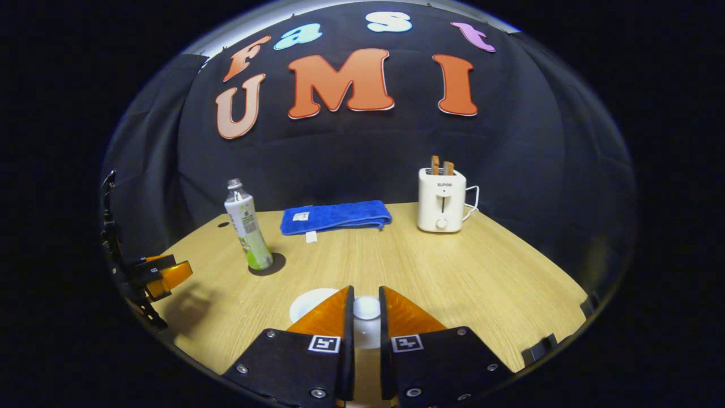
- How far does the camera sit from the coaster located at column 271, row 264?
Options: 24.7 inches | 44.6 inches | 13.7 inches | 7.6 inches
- 13.7 inches
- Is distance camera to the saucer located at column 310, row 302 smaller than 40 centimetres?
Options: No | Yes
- Yes
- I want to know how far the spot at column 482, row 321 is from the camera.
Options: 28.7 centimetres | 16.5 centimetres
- 16.5 centimetres
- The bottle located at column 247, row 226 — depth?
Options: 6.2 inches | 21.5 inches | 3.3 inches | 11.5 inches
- 11.5 inches
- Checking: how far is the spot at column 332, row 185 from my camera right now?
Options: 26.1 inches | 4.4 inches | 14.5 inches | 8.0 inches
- 26.1 inches
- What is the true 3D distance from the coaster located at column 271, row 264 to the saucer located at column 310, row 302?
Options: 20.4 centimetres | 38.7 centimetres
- 20.4 centimetres
